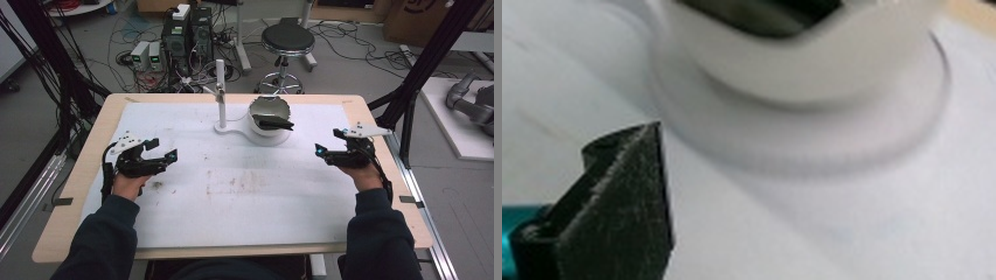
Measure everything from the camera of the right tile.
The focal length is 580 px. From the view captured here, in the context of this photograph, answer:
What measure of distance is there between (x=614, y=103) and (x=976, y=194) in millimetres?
189

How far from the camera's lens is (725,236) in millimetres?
249

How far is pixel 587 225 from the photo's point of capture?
82 millimetres

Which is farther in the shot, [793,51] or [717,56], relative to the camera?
[717,56]

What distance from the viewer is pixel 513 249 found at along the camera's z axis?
0.075 meters

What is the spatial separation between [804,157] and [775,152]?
0.014 metres

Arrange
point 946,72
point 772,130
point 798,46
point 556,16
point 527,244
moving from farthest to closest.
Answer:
point 556,16
point 946,72
point 772,130
point 798,46
point 527,244

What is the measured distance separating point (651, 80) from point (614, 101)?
22 millimetres

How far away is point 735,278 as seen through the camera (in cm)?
23.4

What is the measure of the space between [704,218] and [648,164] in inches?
6.02

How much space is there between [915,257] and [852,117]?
81mm

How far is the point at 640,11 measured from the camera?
1.196 ft

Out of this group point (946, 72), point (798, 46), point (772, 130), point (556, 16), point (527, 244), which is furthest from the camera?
point (556, 16)

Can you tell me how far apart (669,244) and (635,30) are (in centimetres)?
26.0

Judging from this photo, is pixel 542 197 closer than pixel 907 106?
Yes

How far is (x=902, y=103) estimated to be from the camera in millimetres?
298

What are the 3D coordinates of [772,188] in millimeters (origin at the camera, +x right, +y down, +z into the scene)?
(12, 23, 270)

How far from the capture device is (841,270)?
0.237 metres

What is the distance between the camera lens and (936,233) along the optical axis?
9.88 inches

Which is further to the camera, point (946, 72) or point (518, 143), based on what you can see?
point (946, 72)

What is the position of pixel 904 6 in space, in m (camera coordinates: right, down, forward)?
(0.064, -0.054, 0.232)

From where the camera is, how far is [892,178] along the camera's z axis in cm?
27.6

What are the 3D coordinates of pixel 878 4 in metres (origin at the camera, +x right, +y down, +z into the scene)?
(0.051, -0.053, 0.225)
